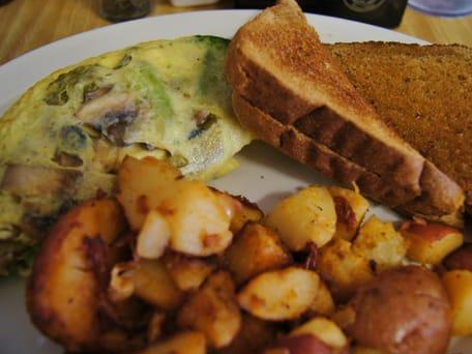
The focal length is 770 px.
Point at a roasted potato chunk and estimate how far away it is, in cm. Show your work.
Position in the image: (77, 276)
Edge pixels: (65, 348), (92, 200)
Size in pixels = sqrt((92 - 65)^2 + (348 - 200)^2) = 150 px
Real size: about 5.0 cm
Depth = focal length * real size / size in pixels = 770 * 5.0 / 150 = 25.7 cm
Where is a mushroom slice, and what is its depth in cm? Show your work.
Position in the image: (37, 180)
Edge pixels: (2, 180), (75, 181)
Size in pixels = sqrt((75 - 2)^2 + (181 - 180)^2) = 73 px
Real size: about 2.7 cm
Depth = focal length * real size / size in pixels = 770 * 2.7 / 73 = 28.5 cm
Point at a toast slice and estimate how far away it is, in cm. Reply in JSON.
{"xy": [471, 125], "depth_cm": 33.3}
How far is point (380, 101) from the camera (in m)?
0.349
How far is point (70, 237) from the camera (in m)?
0.261
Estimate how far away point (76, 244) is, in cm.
26.1
